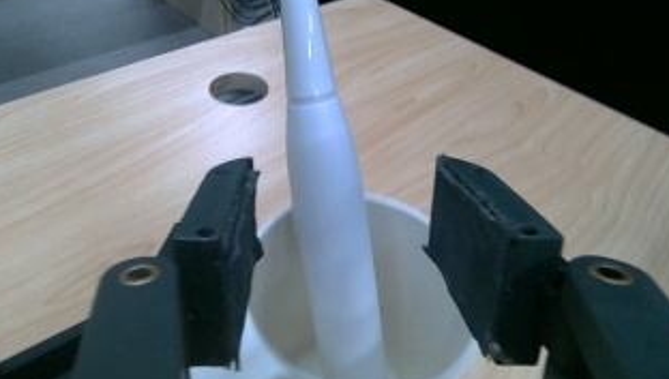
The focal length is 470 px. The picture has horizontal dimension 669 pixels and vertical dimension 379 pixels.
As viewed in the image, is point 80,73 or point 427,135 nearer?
point 427,135

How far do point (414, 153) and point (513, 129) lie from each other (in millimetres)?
94

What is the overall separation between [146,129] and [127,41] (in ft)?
4.455

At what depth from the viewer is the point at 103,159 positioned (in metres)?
0.303

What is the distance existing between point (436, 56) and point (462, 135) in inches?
4.83

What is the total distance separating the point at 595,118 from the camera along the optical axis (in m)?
0.411

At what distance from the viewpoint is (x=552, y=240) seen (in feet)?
0.241

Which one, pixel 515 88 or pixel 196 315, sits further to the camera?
pixel 515 88

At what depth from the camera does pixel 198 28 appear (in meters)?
1.597

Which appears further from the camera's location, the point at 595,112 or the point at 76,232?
the point at 595,112

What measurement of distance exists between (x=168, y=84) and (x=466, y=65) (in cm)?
27.7

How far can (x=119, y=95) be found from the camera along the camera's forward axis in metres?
0.353

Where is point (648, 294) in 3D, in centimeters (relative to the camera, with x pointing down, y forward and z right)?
(1.4, 6.5, 4.1)

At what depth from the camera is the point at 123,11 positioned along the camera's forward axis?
64.07 inches

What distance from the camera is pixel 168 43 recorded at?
1.506 meters

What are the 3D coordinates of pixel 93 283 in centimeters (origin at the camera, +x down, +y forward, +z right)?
(5.0, 23.8, -12.8)

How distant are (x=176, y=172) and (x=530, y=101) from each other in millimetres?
306

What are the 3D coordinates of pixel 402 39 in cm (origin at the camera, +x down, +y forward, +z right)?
(-15.3, 47.2, 6.8)

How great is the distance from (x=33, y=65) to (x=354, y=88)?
135.4 centimetres

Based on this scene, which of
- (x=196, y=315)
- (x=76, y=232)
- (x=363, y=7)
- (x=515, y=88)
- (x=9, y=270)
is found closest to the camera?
(x=196, y=315)

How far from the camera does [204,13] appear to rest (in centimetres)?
157.8

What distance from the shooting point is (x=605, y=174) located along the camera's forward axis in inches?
14.14

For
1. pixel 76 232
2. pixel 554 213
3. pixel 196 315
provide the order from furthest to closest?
pixel 554 213 → pixel 76 232 → pixel 196 315
